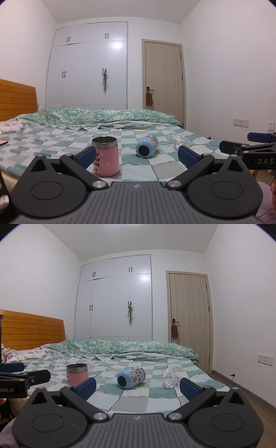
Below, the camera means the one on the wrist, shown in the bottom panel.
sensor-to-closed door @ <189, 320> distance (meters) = 2.27
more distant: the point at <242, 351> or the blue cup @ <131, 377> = point at <242, 351>
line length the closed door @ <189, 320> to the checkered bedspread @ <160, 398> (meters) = 2.17
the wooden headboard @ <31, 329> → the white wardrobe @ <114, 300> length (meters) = 1.67
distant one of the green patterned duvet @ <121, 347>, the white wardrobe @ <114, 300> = white wardrobe
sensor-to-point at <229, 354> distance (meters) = 1.65
